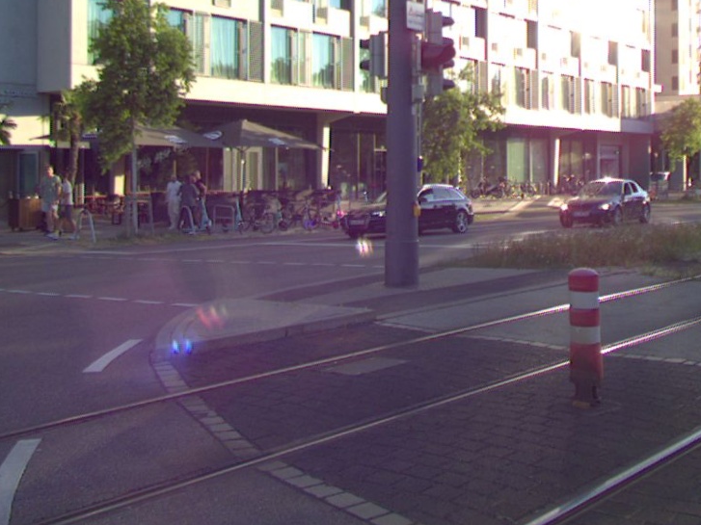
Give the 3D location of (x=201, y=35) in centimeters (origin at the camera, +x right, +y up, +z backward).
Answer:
(-565, 836, -3604)

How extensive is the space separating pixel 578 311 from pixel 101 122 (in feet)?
61.3

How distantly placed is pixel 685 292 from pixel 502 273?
9.82ft

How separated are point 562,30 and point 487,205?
15981mm

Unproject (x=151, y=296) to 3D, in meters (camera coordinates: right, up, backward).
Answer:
(-2.49, -0.40, -12.42)

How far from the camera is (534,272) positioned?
1412cm

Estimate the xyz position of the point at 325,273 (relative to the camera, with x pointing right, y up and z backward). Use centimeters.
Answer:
(-38, -15, -1531)

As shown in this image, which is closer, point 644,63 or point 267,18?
point 267,18

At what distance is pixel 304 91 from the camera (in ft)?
133

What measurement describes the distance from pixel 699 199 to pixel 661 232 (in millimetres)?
44721

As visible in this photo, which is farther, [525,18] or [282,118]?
[525,18]

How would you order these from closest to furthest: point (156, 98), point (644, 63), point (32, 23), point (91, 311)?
point (91, 311) < point (156, 98) < point (32, 23) < point (644, 63)

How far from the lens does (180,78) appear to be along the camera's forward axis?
25.6 meters

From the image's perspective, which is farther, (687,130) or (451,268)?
(687,130)

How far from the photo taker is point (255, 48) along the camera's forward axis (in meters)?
38.5

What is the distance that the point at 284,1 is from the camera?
39371 mm

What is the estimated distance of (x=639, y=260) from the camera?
14.5m

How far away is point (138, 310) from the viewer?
36.1 ft

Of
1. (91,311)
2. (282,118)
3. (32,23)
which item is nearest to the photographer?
(91,311)

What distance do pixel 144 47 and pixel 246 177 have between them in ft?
51.6

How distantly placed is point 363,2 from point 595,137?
29.4 m

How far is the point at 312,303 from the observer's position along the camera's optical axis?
10.8 m

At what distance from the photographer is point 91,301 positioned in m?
12.0
